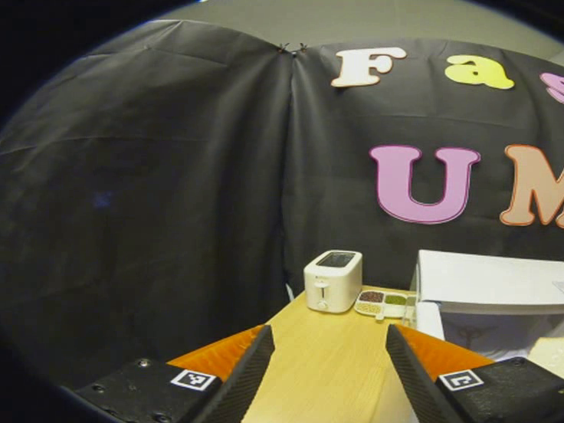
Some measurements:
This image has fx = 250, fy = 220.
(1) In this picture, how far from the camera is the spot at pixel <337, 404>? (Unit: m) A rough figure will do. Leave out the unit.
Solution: 0.29
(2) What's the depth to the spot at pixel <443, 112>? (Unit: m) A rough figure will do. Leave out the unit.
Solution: 0.60
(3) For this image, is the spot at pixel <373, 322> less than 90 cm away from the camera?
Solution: Yes.
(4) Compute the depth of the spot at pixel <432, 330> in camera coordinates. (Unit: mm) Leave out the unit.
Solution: 205
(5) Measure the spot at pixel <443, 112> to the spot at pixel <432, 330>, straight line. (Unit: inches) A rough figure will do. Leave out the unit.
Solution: 29
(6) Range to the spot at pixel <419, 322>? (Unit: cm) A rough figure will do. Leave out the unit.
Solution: 23
